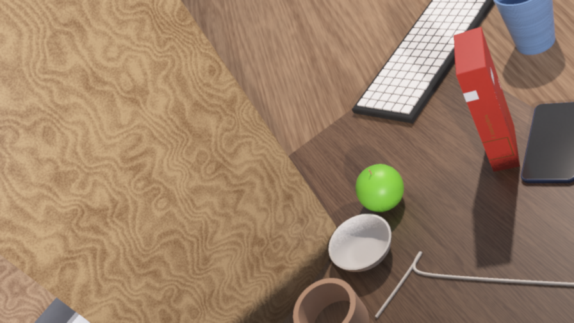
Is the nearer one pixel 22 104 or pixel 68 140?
pixel 22 104

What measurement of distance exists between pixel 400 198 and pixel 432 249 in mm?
97

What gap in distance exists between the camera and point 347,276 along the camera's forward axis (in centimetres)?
92.9

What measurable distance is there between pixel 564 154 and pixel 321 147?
0.41m

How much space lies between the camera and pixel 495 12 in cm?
117.2

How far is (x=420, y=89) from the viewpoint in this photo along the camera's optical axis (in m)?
1.10

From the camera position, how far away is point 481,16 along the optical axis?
1163 mm

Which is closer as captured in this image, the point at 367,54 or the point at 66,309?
the point at 66,309

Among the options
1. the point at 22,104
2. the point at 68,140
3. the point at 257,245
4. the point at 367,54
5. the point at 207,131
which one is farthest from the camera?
the point at 367,54

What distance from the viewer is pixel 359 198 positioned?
96.1 cm

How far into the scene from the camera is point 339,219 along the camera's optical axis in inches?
39.76

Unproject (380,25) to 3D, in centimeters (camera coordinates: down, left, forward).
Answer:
(-28.0, -19.3, 131.4)

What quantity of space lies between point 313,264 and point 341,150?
249 millimetres

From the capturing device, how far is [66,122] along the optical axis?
638 mm

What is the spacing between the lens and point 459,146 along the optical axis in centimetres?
99.5

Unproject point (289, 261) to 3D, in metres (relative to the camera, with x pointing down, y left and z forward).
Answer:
(0.141, -0.003, 0.907)

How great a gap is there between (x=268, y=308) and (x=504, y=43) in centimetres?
61.2

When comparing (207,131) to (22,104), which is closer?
(22,104)

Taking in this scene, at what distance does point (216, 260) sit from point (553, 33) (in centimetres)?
65.8

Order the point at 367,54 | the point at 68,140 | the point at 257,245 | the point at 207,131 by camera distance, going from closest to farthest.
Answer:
the point at 68,140 → the point at 207,131 → the point at 257,245 → the point at 367,54

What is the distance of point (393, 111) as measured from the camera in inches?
43.19

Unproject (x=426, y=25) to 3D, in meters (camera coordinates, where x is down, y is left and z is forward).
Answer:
(-0.257, -0.264, 1.211)

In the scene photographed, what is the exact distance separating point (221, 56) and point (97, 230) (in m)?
0.91
